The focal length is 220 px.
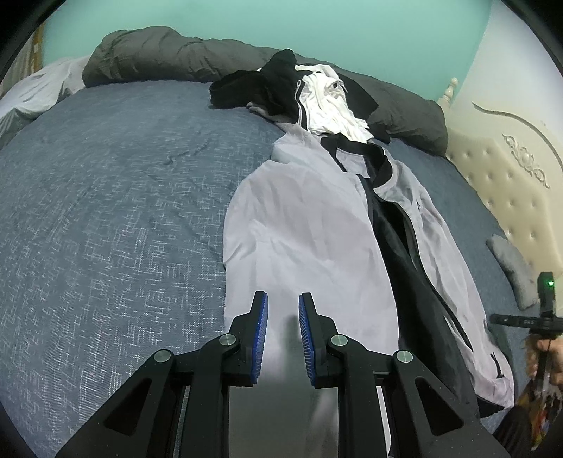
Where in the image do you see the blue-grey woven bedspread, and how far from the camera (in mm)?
(106,218), 186 mm

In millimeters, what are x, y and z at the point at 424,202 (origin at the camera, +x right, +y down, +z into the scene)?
(319, -84, 416)

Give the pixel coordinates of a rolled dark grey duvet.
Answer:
[168,56]

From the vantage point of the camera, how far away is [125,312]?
0.140 metres

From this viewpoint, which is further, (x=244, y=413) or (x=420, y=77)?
(x=420, y=77)

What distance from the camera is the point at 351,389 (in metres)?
0.051

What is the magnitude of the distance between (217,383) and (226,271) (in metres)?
0.146

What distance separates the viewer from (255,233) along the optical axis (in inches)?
8.39

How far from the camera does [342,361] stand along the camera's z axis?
68 mm

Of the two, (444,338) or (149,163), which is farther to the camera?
(149,163)

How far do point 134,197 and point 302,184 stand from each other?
0.674ft

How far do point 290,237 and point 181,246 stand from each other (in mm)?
110

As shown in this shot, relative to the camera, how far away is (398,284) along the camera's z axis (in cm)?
20.8

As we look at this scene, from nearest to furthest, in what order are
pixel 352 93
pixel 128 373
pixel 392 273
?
pixel 128 373, pixel 392 273, pixel 352 93

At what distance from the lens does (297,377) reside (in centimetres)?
13.2

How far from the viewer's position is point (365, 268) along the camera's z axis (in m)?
0.205

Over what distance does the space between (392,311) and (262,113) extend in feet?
1.713

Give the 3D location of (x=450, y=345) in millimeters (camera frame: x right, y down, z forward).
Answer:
(156, 99, 141)

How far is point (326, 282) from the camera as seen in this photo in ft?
0.624
